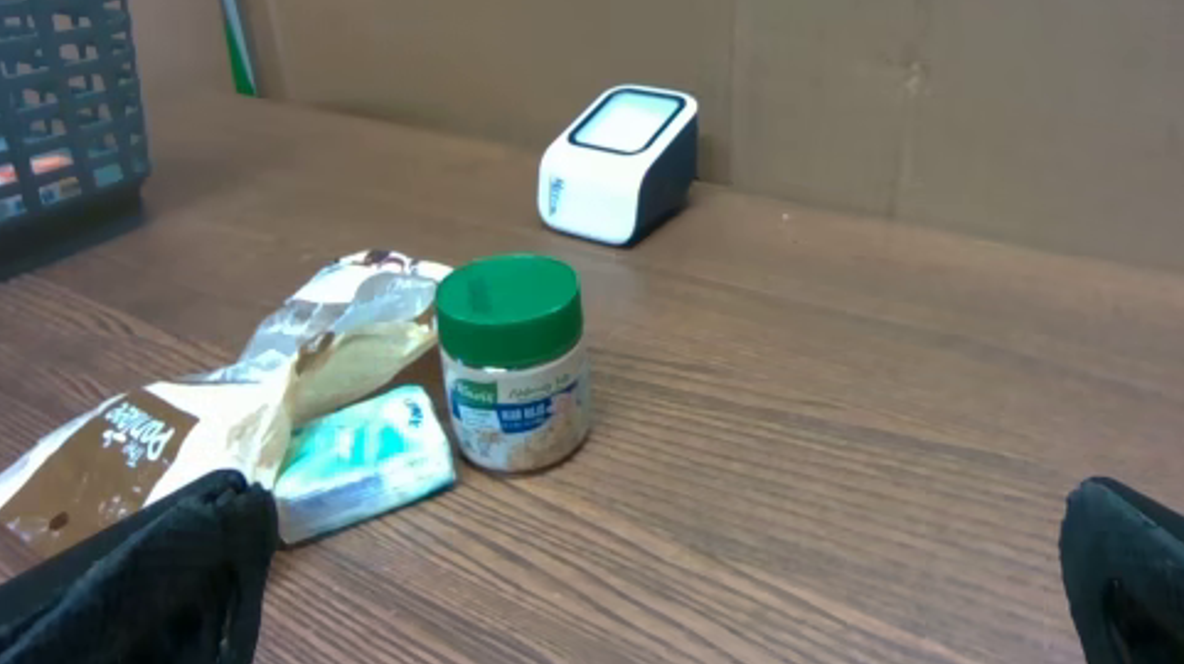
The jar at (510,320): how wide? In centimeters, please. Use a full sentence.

Side to side, the width of the jar at (510,320) is about 6.5 centimeters.

